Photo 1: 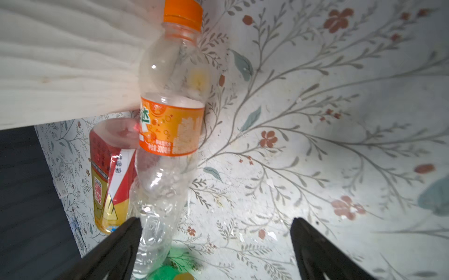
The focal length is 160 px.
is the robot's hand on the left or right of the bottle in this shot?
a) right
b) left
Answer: a) right
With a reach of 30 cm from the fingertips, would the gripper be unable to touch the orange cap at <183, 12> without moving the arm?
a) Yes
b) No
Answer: b) No
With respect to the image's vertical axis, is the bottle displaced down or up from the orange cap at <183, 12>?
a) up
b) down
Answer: b) down
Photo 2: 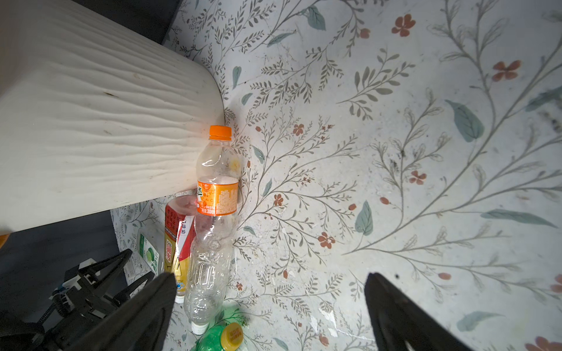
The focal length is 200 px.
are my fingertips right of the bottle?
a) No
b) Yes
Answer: b) Yes
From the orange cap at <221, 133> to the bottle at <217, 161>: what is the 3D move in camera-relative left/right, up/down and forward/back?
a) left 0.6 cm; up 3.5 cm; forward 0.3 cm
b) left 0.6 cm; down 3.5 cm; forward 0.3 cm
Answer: b) left 0.6 cm; down 3.5 cm; forward 0.3 cm
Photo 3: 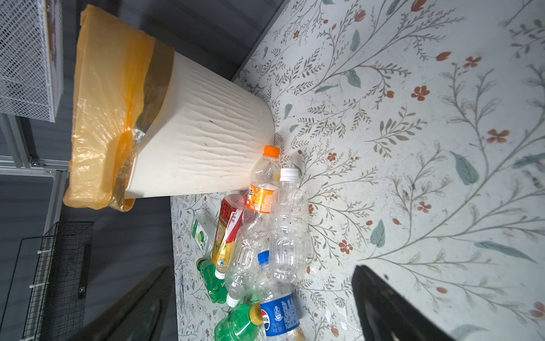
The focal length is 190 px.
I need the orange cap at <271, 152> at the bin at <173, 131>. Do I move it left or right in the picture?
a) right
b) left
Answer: b) left
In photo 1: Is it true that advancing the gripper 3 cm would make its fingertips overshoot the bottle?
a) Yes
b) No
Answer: b) No
